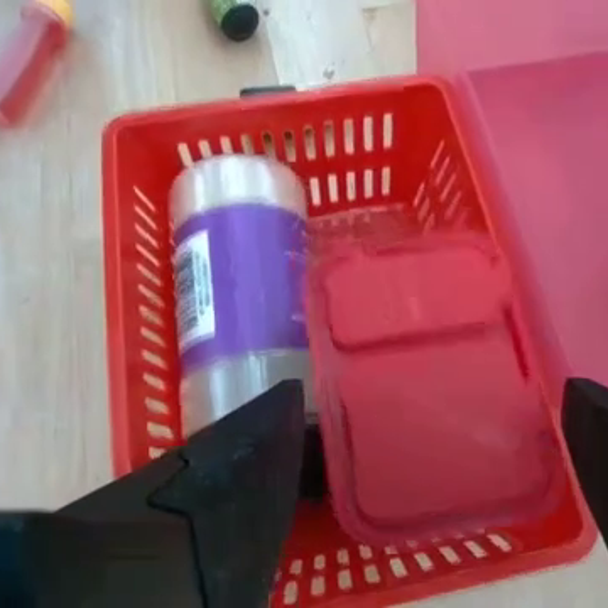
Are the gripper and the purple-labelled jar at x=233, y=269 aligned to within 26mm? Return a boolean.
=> false
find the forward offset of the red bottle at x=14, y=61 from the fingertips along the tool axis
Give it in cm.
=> 15.8cm.
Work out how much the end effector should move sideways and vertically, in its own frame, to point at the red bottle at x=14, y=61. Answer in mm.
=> The gripper should go 167mm left and 73mm up.
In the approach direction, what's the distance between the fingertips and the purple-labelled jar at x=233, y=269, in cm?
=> 6.1cm more.
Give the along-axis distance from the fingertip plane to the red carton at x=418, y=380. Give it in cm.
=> It's 0.7cm.
